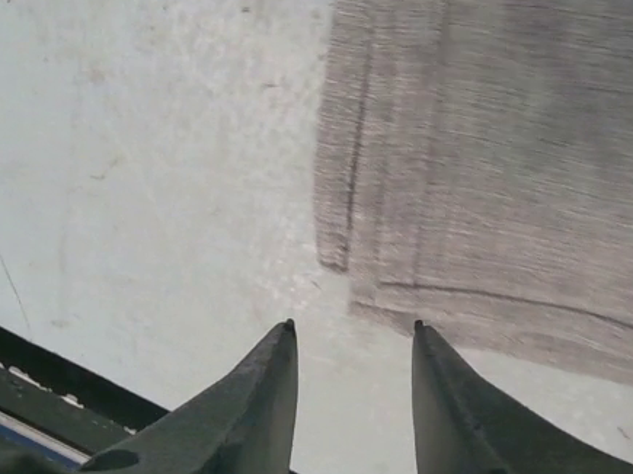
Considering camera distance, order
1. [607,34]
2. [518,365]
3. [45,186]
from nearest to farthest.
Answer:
1. [607,34]
2. [518,365]
3. [45,186]

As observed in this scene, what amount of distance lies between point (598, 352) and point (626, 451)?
0.048 meters

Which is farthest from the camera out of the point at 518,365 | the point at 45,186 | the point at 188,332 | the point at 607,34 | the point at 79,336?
the point at 79,336

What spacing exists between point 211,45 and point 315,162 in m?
0.041

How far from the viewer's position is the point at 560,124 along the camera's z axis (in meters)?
0.148

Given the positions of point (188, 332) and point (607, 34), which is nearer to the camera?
point (607, 34)

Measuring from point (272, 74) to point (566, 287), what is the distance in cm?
10.0

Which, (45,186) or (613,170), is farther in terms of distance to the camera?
(45,186)

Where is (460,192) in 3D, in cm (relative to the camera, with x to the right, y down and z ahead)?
(3.9, -1.2, 16.8)

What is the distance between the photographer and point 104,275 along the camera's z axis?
0.241 meters

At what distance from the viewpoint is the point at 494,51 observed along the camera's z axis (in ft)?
0.472

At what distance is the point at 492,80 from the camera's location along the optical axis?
14.8 centimetres

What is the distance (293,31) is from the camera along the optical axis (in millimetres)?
158

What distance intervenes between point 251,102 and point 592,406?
0.143 metres

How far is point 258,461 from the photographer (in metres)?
0.081

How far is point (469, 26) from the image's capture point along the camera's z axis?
14.2 centimetres

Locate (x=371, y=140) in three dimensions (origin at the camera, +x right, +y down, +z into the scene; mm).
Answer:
(15, -26, 168)

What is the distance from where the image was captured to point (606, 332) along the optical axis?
178mm

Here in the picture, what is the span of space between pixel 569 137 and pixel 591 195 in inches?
0.68

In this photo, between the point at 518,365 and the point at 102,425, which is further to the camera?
the point at 102,425

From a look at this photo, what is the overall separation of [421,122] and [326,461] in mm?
166

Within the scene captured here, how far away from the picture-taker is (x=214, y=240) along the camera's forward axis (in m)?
0.210

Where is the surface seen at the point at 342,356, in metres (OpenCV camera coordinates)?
(0.010, 0.043, 0.223)
